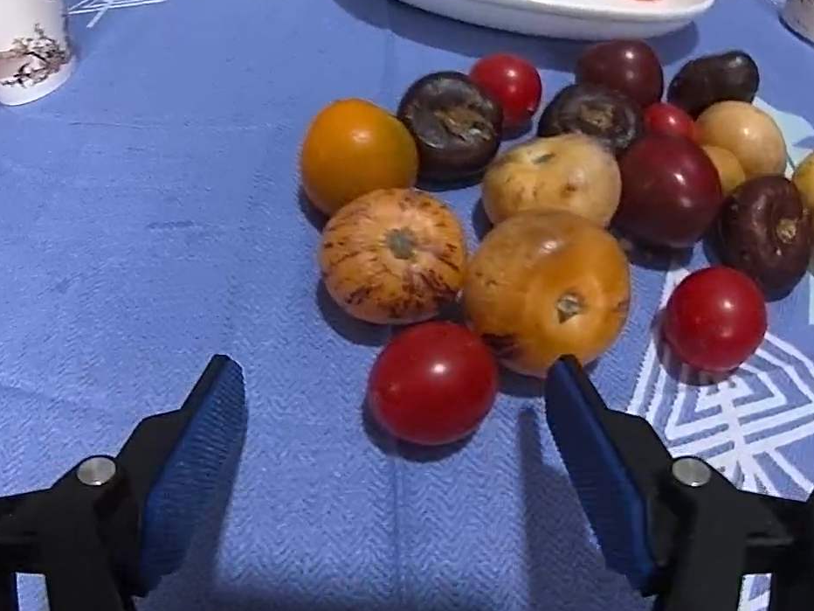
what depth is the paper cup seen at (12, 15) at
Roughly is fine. About 8 inches
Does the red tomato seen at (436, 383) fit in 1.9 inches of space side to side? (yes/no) Yes
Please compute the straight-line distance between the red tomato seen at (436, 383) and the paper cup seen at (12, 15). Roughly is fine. About 10 inches
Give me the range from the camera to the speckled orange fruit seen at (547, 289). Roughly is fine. About 5 inches
